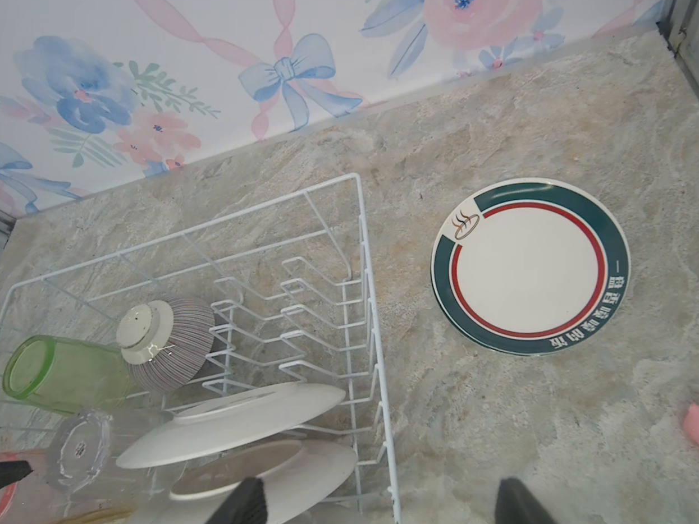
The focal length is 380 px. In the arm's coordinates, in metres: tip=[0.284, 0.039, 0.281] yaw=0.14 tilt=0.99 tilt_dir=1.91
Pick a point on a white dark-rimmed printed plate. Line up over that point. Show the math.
White dark-rimmed printed plate: pixel (529, 258)
Going straight down, the gripper lands at: (469, 498)
Offset right in the image ~ 0.086 m
Offset up in the image ~ 0.203 m
Image right, in the arm's axes = (cos(yaw), sin(yaw)) = (cos(0.14), sin(0.14)) = (0.990, 0.140)
Image up, in the arm's axes = (-sin(yaw), cos(yaw)) = (-0.140, 0.990)
Move = offset right * image right + offset up * image up = 0.086 * (0.990, 0.140) + 0.203 * (-0.140, 0.990) = (0.057, 0.213) m
Target = tip + move = (0.284, 0.039) + (0.057, 0.213) = (0.341, 0.252) m
Length of the move = sqrt(0.057**2 + 0.213**2) = 0.220 m
Already lined up (within 0.02 m)? 0.220 >= 0.02, so no
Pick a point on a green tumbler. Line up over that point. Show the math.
Green tumbler: pixel (65, 375)
Going straight down, the gripper lands at: (469, 498)
Offset right in the image ~ -0.391 m
Offset up in the image ~ 0.110 m
Image right, in the arm's axes = (cos(yaw), sin(yaw)) = (cos(0.14), sin(0.14)) = (0.990, 0.140)
Image up, in the arm's axes = (-sin(yaw), cos(yaw)) = (-0.140, 0.990)
Move = offset right * image right + offset up * image up = -0.391 * (0.990, 0.140) + 0.110 * (-0.140, 0.990) = (-0.402, 0.054) m
Target = tip + move = (0.284, 0.039) + (-0.402, 0.054) = (-0.118, 0.093) m
Length of the move = sqrt((-0.402)**2 + 0.054**2) = 0.406 m
Already lined up (within 0.02 m)? 0.406 >= 0.02, so no
